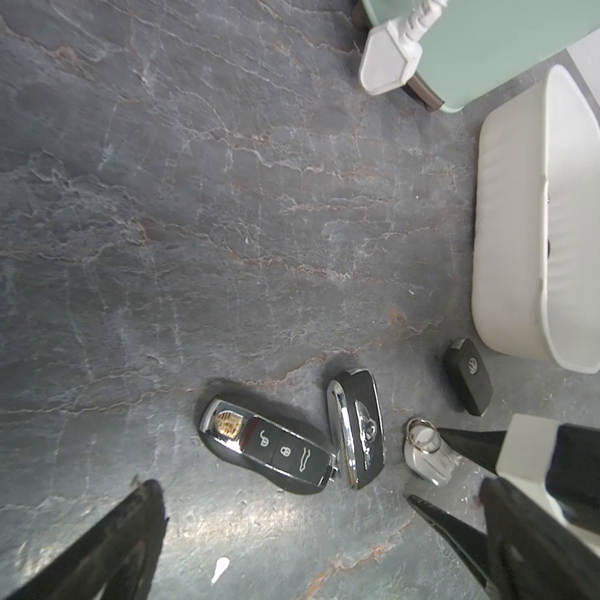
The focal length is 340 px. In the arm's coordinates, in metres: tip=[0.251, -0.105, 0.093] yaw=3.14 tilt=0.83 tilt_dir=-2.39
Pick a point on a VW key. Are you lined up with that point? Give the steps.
VW key: at (469, 376)
Going straight down, the gripper lands at: (222, 430)
Error right in the image ≈ 0.203 m
Error up in the image ≈ 0.004 m
Image right, in the arm's axes = (cos(yaw), sin(yaw)) = (cos(3.14), sin(3.14)) = (-1.000, 0.002)
Image up, in the arm's axes = (-sin(yaw), cos(yaw)) = (-0.002, -1.000)
Move = error right × image right + error up × image up = 0.203 × (-1.000, 0.002) + 0.004 × (-0.002, -1.000) = (-0.203, -0.004) m
New position = tip + move = (0.251, -0.105) + (-0.203, -0.004) = (0.048, -0.109) m
Length of the move = √((-0.203)² + (-0.004)²) = 0.203 m
Lined up (within 0.02 m)? 0.203 ≥ 0.02, so no
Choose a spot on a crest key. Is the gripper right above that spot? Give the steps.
Crest key: at (266, 449)
Going straight down, the gripper lands at: (222, 430)
Error right in the image ≈ 0.020 m
Error up in the image ≈ -0.011 m
Image right, in the arm's axes = (cos(yaw), sin(yaw)) = (cos(3.14), sin(3.14)) = (-1.000, 0.002)
Image up, in the arm's axes = (-sin(yaw), cos(yaw)) = (-0.002, -1.000)
Move = error right × image right + error up × image up = 0.020 × (-1.000, 0.002) + (-0.011) × (-0.002, -1.000) = (-0.020, 0.011) m
New position = tip + move = (0.251, -0.105) + (-0.020, 0.011) = (0.231, -0.094) m
Length of the move = √((-0.020)² + 0.011²) = 0.023 m
Lined up (within 0.02 m)? 0.023 ≥ 0.02, so no
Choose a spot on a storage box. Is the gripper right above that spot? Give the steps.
Storage box: at (505, 234)
Going straight down, the gripper lands at: (222, 430)
Error right in the image ≈ 0.230 m
Error up in the image ≈ 0.114 m
Image right, in the arm's axes = (cos(yaw), sin(yaw)) = (cos(3.14), sin(3.14)) = (-1.000, 0.002)
Image up, in the arm's axes = (-sin(yaw), cos(yaw)) = (-0.002, -1.000)
Move = error right × image right + error up × image up = 0.230 × (-1.000, 0.002) + 0.114 × (-0.002, -1.000) = (-0.230, -0.114) m
New position = tip + move = (0.251, -0.105) + (-0.230, -0.114) = (0.021, -0.219) m
Length of the move = √((-0.230)² + (-0.114)²) = 0.257 m
Lined up (within 0.02 m)? 0.257 ≥ 0.02, so no
